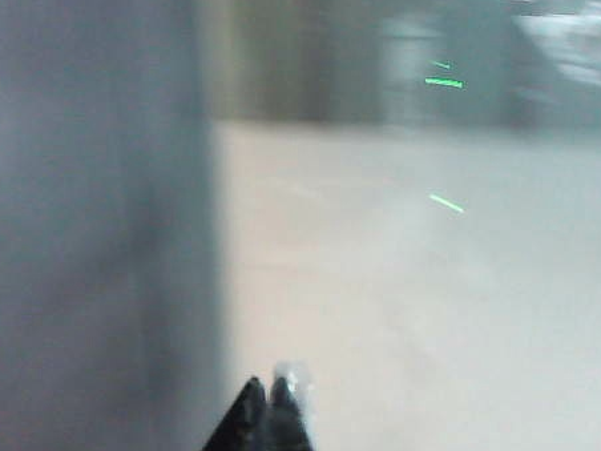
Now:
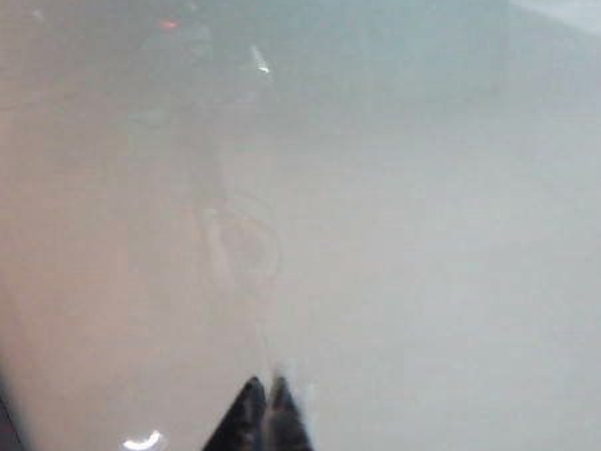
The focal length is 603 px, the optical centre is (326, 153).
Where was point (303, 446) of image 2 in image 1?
on the gripper
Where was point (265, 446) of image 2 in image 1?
on the gripper
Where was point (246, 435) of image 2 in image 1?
on the gripper
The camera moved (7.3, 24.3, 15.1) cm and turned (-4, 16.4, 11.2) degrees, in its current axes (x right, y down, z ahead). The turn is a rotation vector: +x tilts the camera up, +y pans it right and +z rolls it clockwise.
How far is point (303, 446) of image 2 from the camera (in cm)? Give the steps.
Same point in image 1: it moves with the camera, so can't triangulate
Depth ≈ 8.0 cm
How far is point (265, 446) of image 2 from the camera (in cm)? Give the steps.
Same point in image 1: it moves with the camera, so can't triangulate
Depth ≈ 8.1 cm
